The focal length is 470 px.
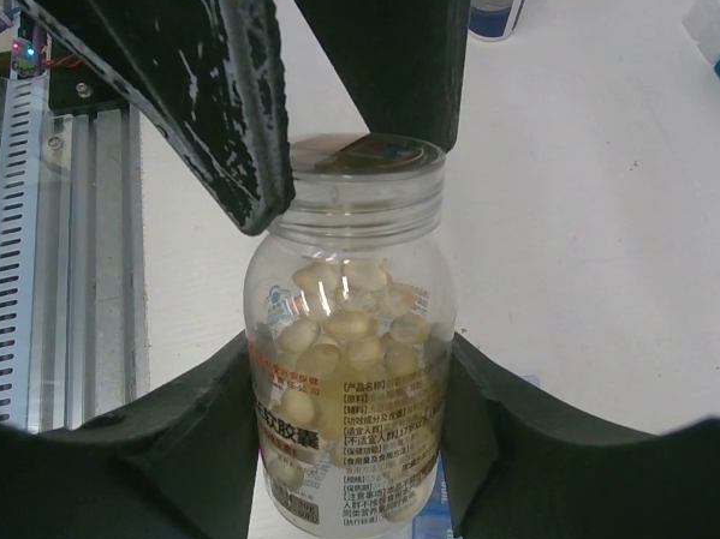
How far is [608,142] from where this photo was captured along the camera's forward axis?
15.65 inches

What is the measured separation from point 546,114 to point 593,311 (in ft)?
0.587

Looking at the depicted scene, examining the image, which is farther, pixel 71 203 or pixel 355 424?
pixel 71 203

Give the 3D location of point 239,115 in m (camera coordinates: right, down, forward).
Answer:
(-0.018, -0.022, 0.068)

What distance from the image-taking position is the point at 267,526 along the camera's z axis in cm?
29.8

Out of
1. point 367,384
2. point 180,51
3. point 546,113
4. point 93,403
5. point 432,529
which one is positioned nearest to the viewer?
point 180,51

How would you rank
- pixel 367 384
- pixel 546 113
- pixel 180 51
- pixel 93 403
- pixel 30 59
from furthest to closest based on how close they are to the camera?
pixel 30 59, pixel 546 113, pixel 93 403, pixel 367 384, pixel 180 51

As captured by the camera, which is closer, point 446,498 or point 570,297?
point 446,498

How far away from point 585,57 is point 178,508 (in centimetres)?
49.0

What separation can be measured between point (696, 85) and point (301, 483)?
488 mm

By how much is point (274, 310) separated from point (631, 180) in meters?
0.384

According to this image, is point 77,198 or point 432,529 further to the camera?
point 77,198

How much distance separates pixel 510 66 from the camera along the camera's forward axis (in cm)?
43.0

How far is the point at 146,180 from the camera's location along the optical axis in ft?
1.302

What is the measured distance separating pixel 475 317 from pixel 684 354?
149 mm

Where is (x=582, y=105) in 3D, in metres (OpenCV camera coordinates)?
(0.195, -0.145, 0.412)

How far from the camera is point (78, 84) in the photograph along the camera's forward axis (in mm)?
425

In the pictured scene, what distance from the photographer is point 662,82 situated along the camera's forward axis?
0.419m

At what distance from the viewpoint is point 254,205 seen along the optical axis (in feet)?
0.251

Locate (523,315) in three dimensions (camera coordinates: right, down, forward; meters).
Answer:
(0.120, 0.034, 0.345)

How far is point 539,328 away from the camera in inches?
13.40

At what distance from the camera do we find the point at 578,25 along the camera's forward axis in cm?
44.6

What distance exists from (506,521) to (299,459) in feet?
0.158
